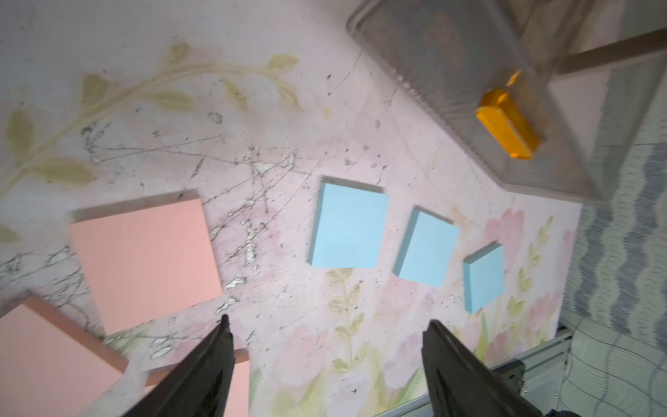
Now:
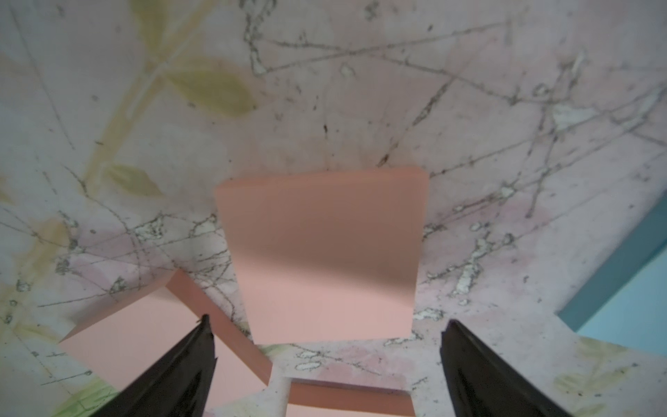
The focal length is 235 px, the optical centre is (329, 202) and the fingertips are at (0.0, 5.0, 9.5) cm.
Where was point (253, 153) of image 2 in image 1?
[95, 203]
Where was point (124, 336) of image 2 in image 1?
out of view
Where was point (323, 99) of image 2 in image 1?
[138, 171]
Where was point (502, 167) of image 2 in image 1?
[243, 191]
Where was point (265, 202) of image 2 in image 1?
[105, 227]
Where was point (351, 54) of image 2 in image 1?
[149, 150]
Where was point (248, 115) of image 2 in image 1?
[91, 183]
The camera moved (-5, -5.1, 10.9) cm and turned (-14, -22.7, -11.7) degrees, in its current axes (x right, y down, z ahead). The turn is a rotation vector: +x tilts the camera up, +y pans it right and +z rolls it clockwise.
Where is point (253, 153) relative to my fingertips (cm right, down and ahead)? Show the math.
Match in image 1: (95, 203)
Lens distortion: small, but non-square pixels can throw off triangulation
Estimated depth ≈ 8.8 cm
Right of the camera = (x − centre x) × depth / focal length = (253 − 329) × 8.8 / 235 = -2.8 cm
Down from the camera = (y − centre y) × depth / focal length = (153 − 202) × 8.8 / 235 = -1.8 cm
Offset = (right, down, depth) − fingertips = (-2.8, -1.8, 8.8) − (0.0, 5.0, 9.5) = (-2.8, -6.8, -0.7) cm
If I closed now, would that point be between the fingertips? no
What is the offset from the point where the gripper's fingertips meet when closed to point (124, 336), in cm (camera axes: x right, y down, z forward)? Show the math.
Match in image 1: out of view, so can't triangulate
Estimated depth ≈ 11.2 cm
Right of the camera ≈ -9.8 cm
Down from the camera ≈ 6.0 cm
Offset = (right, down, depth) − fingertips = (-9.8, 6.0, 11.2) − (0.0, 5.0, 9.5) = (-9.8, 1.0, 1.7) cm
If I closed now, would that point be between the fingertips? no
